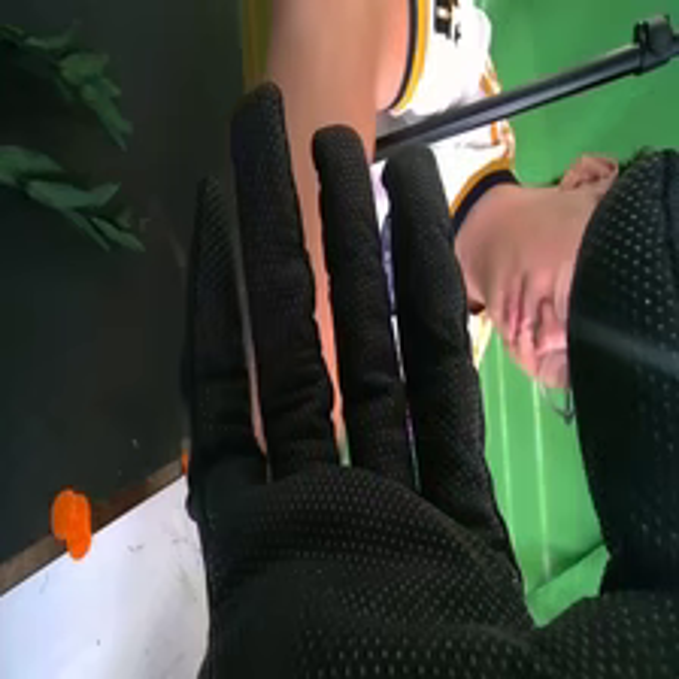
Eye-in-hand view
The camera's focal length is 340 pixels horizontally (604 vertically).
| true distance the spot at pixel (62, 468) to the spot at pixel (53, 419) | 0.5 inches |
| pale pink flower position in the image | not visible |
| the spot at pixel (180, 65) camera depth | 10.3 inches |
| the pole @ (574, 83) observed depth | 16.6 inches |
